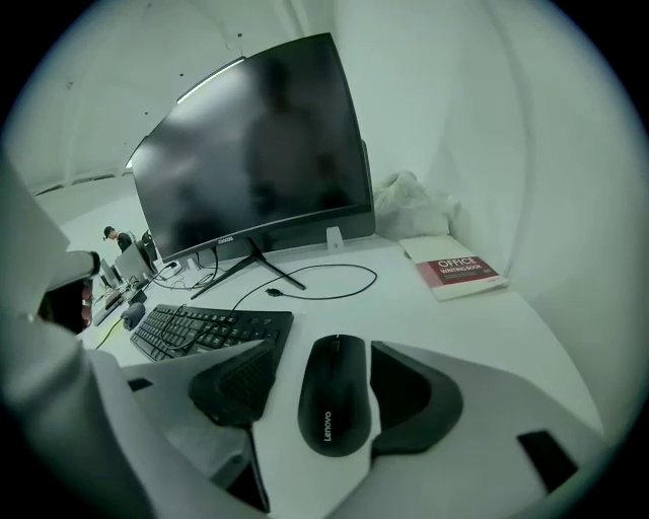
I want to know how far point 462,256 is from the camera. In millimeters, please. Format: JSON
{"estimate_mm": 238}
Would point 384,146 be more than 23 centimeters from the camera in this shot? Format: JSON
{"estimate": true}
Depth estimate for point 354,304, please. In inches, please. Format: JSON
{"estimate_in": 8.7}
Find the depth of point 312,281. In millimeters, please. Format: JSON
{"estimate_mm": 294}
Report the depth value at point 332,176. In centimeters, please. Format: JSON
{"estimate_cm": 23.6}
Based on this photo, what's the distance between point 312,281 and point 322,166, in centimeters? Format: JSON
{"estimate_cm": 20.7}
